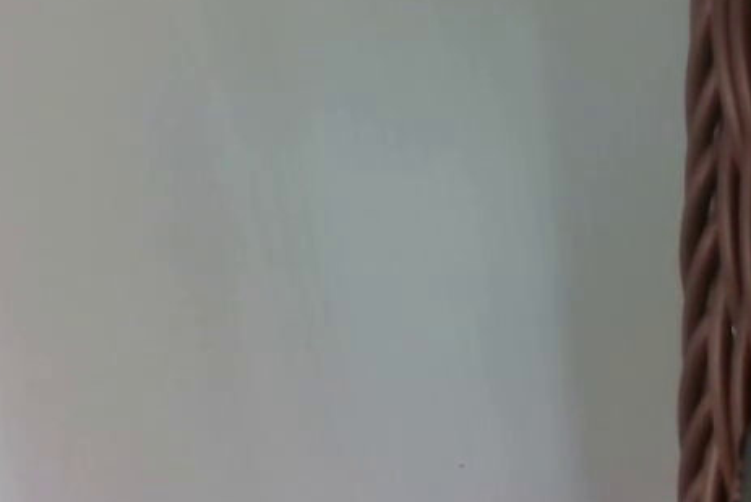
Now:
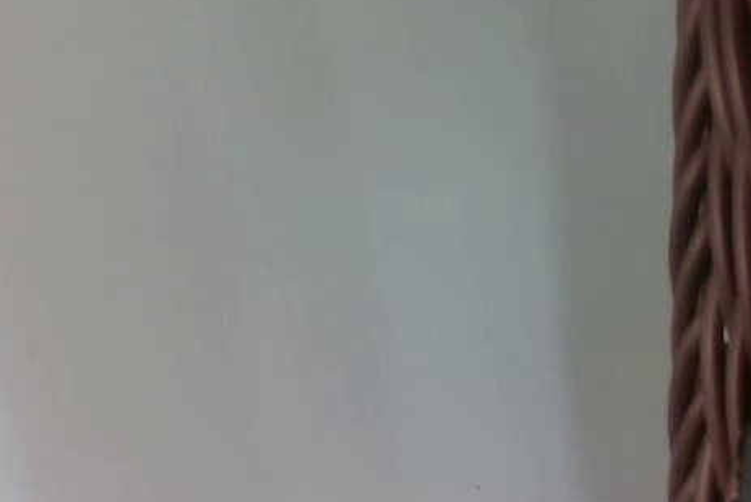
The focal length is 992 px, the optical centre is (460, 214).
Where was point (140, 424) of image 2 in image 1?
[128, 407]
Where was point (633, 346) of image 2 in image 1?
[625, 328]
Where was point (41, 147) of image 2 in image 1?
[25, 125]
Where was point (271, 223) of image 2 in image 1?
[260, 203]
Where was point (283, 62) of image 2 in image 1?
[271, 40]
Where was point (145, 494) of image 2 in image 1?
[133, 477]
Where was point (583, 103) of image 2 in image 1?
[575, 82]
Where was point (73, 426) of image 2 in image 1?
[60, 409]
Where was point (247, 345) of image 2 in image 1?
[236, 326]
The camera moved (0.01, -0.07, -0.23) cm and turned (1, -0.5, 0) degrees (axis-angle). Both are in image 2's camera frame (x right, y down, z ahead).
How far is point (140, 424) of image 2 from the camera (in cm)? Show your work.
Match in image 1: (128, 407)
Lens distortion: small
Without the rotation = (128, 407) rotated by (-1, 0.5, 0) degrees = (136, 424)
Disparity in x = 136 - 140 = -4 px, too small to triangulate
Depth by eye ≈ 22.9 cm
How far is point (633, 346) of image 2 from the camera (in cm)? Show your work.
Match in image 1: (625, 328)
Lens distortion: small
Without the rotation = (625, 328) rotated by (-1, 0.5, 0) degrees = (634, 346)
Disparity in x = 634 - 633 = 1 px, too small to triangulate
Depth by eye ≈ 28.1 cm
